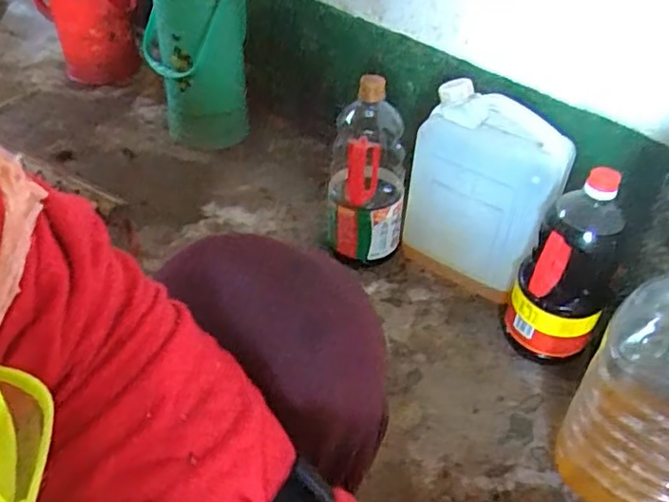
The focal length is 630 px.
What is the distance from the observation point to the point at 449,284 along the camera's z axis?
986mm

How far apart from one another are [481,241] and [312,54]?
1.839 ft

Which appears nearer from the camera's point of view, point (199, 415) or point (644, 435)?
point (199, 415)

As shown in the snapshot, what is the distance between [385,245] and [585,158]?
331mm

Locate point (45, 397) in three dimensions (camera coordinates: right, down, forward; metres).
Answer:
(-0.083, 0.042, 0.180)

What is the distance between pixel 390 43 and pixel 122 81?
1.983 ft

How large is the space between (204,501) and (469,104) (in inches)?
28.15

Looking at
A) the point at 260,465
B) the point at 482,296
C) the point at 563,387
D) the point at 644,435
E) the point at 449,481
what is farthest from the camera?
the point at 482,296

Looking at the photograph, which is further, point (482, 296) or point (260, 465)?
point (482, 296)

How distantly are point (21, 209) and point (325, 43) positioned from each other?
1060 millimetres

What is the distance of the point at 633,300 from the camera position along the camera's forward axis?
25.59 inches

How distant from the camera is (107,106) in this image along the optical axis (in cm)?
136.7

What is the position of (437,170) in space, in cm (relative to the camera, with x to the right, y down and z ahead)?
(14.4, -11.2, 88.1)

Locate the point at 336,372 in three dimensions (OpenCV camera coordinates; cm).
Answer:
(0.1, 6.1, 31.9)

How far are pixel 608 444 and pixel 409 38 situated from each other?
71.3cm

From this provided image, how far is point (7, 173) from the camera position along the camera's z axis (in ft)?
0.711

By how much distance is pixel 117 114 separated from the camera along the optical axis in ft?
4.440

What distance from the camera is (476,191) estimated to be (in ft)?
2.817

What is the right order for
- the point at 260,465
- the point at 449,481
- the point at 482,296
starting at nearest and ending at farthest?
the point at 260,465 → the point at 449,481 → the point at 482,296

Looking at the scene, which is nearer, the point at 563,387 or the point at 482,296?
the point at 563,387

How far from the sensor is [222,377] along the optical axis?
0.863 feet

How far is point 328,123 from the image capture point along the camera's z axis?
1334 mm

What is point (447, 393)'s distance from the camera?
842 millimetres
